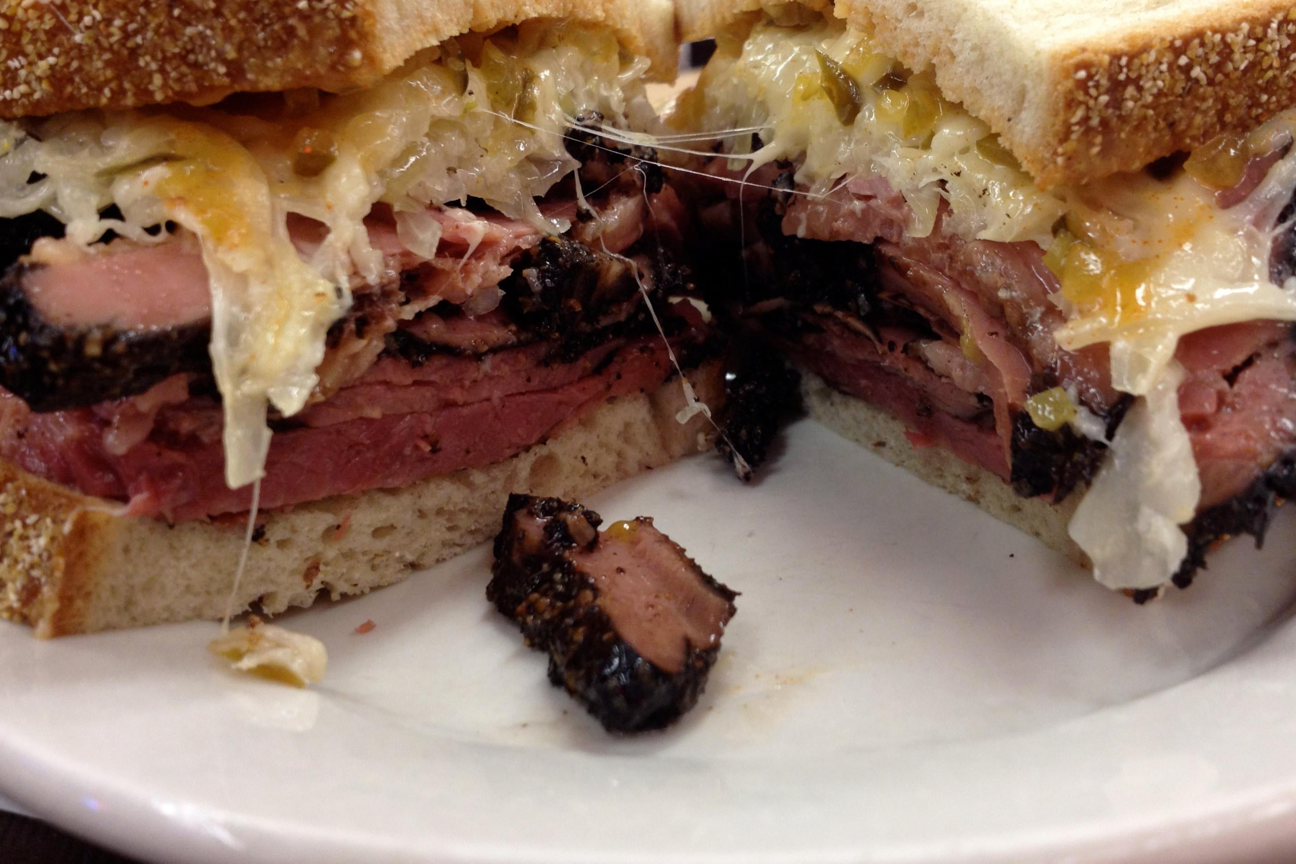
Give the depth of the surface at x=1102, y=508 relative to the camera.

16.5 centimeters.

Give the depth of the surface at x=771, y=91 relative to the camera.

21.5 centimeters.

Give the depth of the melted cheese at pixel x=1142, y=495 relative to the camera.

16.1 centimeters.

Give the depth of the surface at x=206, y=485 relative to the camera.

17.6 centimeters.

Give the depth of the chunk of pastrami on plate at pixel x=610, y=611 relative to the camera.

16.5 centimeters.

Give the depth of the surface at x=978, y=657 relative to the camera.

17.1 centimeters.

